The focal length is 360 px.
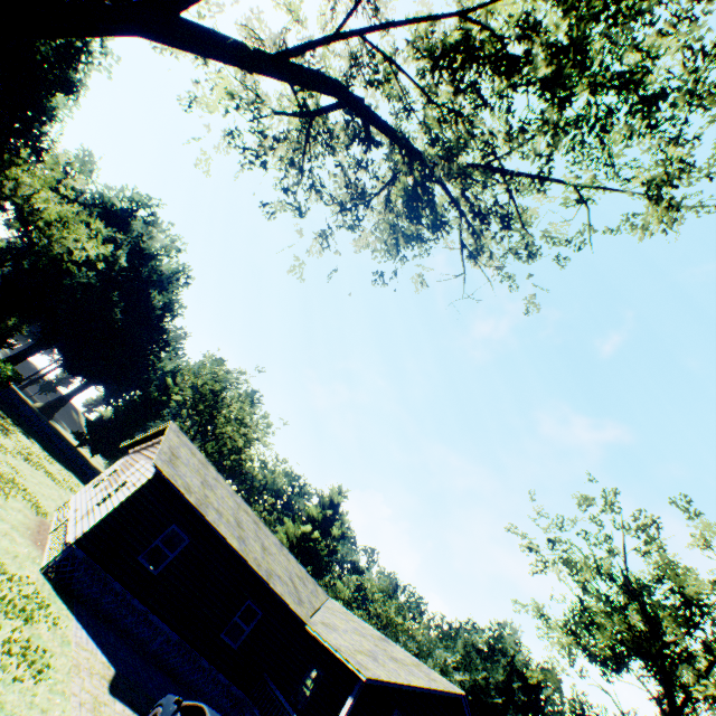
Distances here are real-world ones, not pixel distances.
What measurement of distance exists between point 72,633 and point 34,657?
2.77 meters

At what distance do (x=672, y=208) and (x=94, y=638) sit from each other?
21.9 meters

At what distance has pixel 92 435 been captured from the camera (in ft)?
222

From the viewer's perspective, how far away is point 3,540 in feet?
38.3

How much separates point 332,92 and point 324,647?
902 inches

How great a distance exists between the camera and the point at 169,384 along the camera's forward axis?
78312 mm

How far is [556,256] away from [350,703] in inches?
708

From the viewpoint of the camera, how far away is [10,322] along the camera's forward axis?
3772 cm

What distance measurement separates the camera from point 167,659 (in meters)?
15.3

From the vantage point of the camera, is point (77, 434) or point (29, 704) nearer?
point (29, 704)

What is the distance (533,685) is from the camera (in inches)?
1885

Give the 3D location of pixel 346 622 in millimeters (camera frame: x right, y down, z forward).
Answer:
(-629, 14158, 19156)

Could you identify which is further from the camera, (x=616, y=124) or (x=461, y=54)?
(x=461, y=54)

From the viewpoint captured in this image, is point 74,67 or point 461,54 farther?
point 74,67

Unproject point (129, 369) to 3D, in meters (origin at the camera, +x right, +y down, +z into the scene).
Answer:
(-35.49, 1.82, 55.53)

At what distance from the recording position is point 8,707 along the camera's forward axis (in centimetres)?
641

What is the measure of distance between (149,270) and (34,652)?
210 ft

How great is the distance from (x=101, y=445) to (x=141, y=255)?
3680 centimetres

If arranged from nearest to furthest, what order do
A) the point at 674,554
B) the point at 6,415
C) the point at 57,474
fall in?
the point at 674,554 → the point at 57,474 → the point at 6,415

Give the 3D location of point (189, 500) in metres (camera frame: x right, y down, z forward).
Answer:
(-6.54, 5.54, 13.91)

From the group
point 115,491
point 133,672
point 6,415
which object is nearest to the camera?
point 133,672

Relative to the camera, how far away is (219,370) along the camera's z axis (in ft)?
178

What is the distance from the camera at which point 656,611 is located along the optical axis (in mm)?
19375
